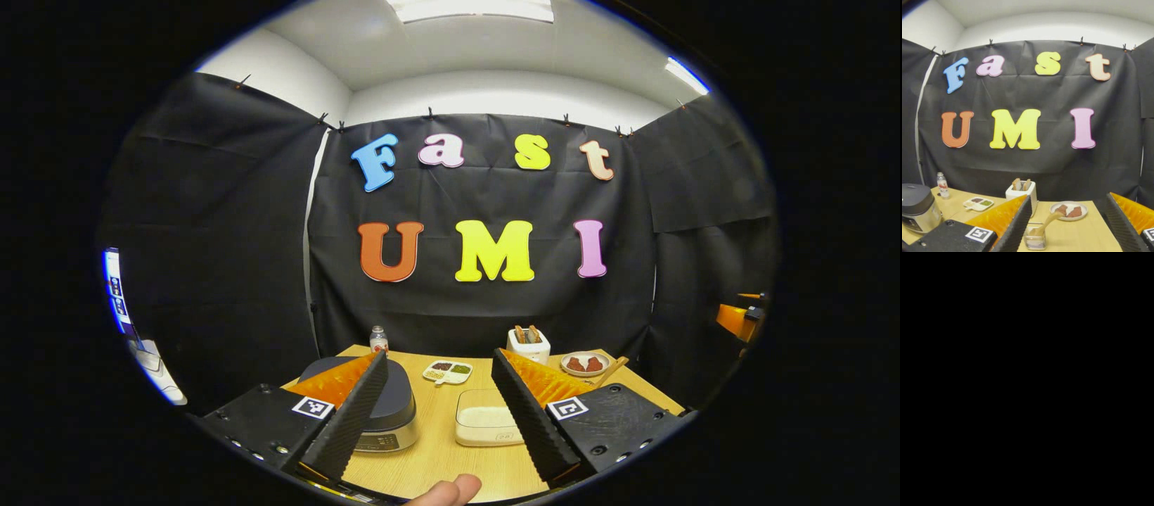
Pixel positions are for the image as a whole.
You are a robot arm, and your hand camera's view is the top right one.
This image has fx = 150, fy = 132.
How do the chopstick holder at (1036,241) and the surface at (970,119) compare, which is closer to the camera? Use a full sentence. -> Comparing the chopstick holder at (1036,241) and the surface at (970,119), the smaller distance from the camera belongs to the chopstick holder at (1036,241).
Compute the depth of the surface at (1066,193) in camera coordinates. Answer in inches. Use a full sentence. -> The distance between the lens and the surface at (1066,193) is 35.7 in.
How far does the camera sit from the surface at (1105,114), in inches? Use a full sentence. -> The scene depth at the surface at (1105,114) is 37.2 in.
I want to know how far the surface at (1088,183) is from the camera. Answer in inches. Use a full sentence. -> Along the camera's viewing axis, the surface at (1088,183) is 35.1 in out.
